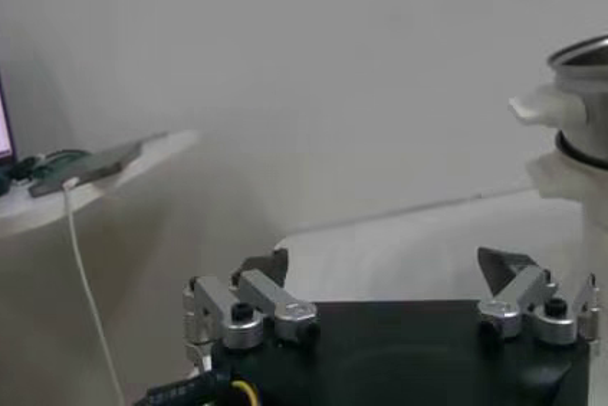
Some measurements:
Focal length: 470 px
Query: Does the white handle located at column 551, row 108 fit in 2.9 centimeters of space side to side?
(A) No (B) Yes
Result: (A) No
